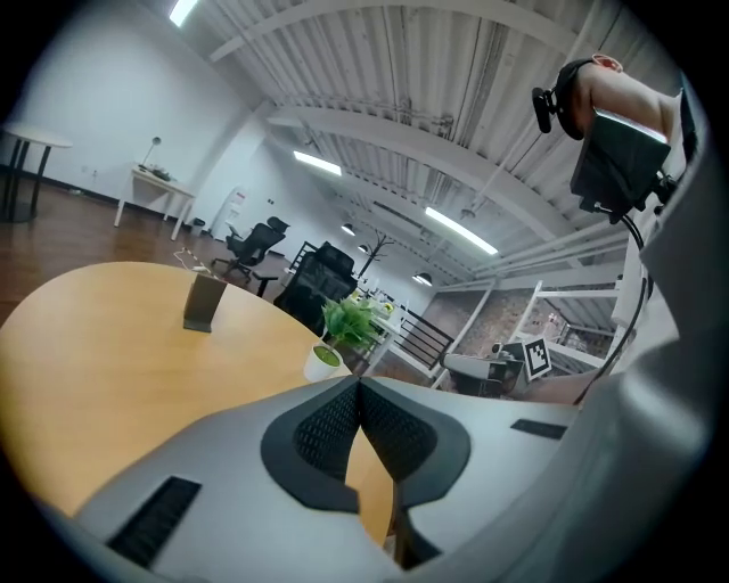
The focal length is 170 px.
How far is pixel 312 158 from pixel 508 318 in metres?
4.557

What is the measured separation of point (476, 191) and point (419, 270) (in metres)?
3.129

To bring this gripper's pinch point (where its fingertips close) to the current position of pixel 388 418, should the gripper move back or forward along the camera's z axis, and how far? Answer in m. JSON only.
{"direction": "back", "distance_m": 0.028}

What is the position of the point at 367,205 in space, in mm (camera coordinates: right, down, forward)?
(235, -2363, 4765)

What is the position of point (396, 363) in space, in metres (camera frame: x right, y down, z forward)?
(0.763, 1.584, 3.271)

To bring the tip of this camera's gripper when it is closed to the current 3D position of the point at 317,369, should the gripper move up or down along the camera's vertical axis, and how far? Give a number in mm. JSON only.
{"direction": "down", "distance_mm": 196}

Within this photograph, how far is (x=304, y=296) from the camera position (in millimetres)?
1343

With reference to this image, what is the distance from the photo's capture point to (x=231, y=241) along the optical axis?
6.765 feet

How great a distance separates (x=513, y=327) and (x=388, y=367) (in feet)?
7.347

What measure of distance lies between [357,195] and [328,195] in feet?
3.830

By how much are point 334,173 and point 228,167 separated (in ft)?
8.363

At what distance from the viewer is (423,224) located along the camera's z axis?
12.097 feet

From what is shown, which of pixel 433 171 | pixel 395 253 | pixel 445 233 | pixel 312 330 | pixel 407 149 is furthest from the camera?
pixel 395 253

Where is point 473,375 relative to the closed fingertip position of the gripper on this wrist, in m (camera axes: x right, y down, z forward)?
(0.169, 0.086, 0.111)

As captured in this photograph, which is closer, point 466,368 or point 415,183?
point 466,368

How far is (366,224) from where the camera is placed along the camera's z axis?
5134 millimetres

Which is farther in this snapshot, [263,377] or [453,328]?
[453,328]

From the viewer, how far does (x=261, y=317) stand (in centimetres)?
64.0

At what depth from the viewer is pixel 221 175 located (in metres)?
2.396

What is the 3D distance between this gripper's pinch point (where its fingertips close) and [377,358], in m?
2.136

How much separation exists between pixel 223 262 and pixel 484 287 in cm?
543.6

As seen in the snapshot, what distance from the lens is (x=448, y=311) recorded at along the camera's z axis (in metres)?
4.767

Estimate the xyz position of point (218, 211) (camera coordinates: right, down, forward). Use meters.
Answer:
(-2.922, -1.552, 2.804)

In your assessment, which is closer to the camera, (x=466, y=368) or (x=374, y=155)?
(x=466, y=368)

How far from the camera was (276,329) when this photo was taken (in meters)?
0.632

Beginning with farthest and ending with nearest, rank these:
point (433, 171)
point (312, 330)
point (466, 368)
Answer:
point (433, 171), point (312, 330), point (466, 368)

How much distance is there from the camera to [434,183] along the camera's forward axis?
2.567 m
